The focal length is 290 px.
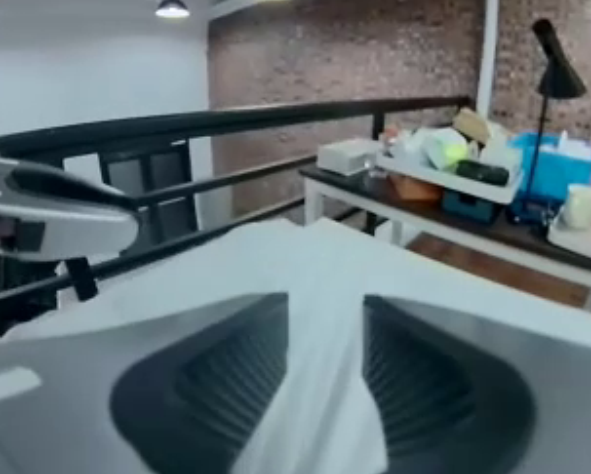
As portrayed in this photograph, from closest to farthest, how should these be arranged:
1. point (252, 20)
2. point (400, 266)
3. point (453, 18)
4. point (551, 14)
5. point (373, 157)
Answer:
1. point (400, 266)
2. point (373, 157)
3. point (551, 14)
4. point (453, 18)
5. point (252, 20)

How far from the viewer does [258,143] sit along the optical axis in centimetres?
504.9

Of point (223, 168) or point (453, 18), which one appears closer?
point (453, 18)

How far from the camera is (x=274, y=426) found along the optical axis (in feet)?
0.974

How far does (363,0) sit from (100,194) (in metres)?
3.678

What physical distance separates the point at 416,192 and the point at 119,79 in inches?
235.23

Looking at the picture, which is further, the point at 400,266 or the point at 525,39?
the point at 525,39

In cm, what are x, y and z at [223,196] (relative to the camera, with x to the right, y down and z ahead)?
(-161.4, -87.0, 648.8)

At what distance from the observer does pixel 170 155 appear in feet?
20.502

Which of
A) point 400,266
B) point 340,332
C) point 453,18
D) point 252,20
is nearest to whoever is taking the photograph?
point 340,332

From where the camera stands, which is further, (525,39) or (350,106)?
(525,39)

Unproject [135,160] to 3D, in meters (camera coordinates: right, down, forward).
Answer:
(-3.445, -1.464, 5.796)

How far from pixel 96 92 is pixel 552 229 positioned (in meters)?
6.315

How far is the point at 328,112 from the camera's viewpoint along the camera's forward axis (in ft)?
3.705

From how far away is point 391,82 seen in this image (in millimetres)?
2798

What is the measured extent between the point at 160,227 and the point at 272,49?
4.657m

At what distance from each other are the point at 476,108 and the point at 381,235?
1.659 meters

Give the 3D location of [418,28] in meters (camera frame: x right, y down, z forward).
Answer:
(1.248, -2.062, 2.308)

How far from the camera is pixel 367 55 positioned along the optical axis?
9.408 feet

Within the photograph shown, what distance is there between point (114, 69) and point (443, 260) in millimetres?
5999

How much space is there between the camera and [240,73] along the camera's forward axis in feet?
15.795

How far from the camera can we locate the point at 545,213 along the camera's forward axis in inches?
23.43

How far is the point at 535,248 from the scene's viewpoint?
55.2 cm
